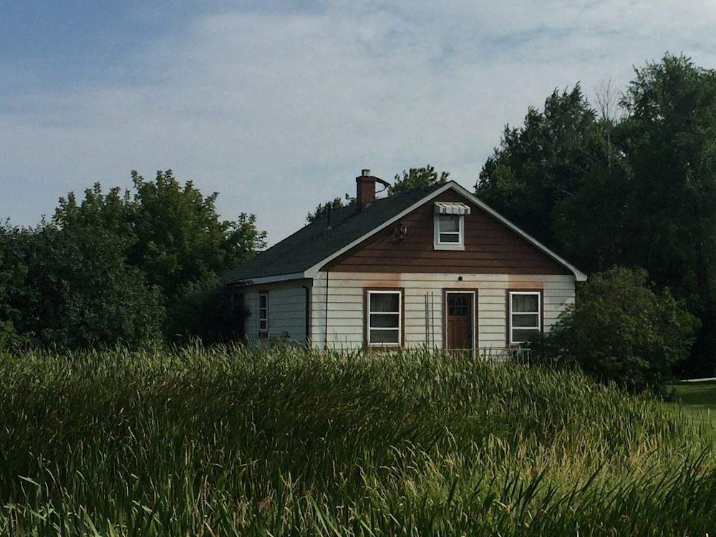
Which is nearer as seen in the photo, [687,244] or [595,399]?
[595,399]

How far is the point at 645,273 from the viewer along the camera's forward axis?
1094 inches

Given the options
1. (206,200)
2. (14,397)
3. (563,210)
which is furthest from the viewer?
(206,200)

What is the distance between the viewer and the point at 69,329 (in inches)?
1003

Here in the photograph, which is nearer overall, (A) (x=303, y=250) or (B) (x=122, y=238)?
(B) (x=122, y=238)

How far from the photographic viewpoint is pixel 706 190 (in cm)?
3806

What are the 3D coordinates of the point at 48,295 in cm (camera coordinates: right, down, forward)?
(-614, 52, 2570)

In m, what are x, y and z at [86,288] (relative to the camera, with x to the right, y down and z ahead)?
(-5.44, 0.40, 25.86)

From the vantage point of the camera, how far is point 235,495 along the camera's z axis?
7.73 meters

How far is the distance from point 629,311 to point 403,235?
8959 mm

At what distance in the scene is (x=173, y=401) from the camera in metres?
10.7

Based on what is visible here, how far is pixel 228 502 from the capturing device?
20.8 feet

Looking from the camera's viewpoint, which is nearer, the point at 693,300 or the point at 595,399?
the point at 595,399

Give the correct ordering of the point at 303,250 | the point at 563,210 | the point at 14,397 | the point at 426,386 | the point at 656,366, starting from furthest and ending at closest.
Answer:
the point at 563,210 > the point at 303,250 > the point at 656,366 > the point at 426,386 > the point at 14,397

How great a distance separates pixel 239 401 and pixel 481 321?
23252mm

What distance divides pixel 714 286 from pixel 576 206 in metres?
6.67

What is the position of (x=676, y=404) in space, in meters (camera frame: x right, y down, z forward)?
(4.17, 1.80, 15.59)

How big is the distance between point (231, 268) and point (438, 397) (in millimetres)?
35834

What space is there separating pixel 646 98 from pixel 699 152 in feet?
11.7

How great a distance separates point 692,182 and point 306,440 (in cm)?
3035

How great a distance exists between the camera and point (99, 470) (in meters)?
8.81

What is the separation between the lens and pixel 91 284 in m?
25.9

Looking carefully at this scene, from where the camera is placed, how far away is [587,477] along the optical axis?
7.45 meters
